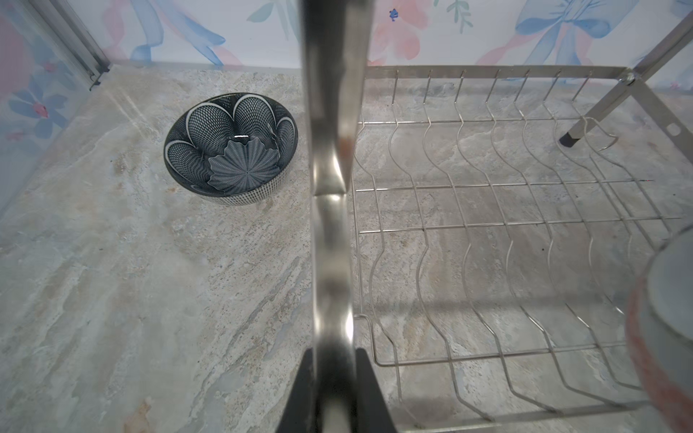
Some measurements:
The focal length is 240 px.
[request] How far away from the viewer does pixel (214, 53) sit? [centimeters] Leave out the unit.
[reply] 37.5
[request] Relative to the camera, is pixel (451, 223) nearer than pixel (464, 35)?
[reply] Yes
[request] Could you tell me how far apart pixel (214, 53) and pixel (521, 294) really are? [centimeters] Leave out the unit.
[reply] 49.7
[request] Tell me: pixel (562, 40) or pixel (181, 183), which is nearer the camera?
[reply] pixel (181, 183)
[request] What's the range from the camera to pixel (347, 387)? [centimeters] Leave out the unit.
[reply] 6.8
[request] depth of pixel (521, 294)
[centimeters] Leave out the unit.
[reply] 22.2
